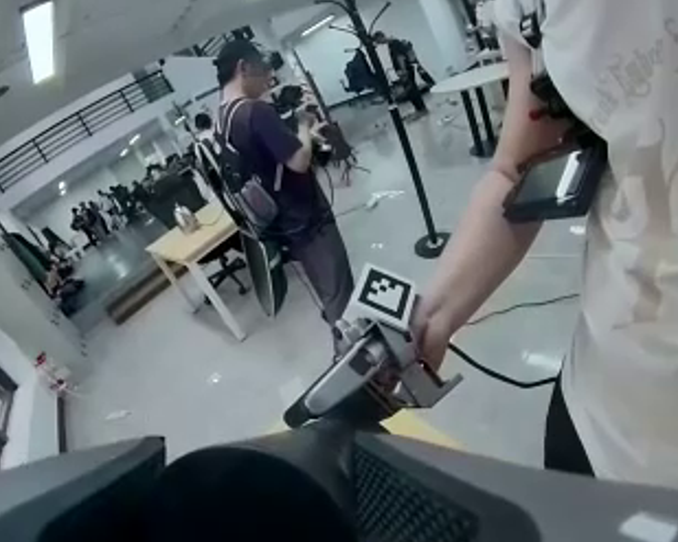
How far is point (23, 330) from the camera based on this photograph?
7.669ft

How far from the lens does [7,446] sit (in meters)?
1.60

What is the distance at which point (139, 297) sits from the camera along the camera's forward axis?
3442 millimetres

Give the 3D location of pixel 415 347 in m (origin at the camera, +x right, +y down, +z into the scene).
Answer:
(0.088, 0.086, 0.377)

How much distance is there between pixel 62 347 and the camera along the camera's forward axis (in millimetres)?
2675

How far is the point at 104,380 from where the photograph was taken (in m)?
2.48

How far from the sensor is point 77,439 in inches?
78.27

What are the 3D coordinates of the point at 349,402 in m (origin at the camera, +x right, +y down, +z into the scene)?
(0.016, 0.151, 0.371)

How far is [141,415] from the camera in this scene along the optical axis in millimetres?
2032

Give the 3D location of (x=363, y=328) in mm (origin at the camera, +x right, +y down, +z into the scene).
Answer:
(27, 63, 369)

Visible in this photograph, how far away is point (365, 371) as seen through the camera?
0.36m

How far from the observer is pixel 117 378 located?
8.056 feet
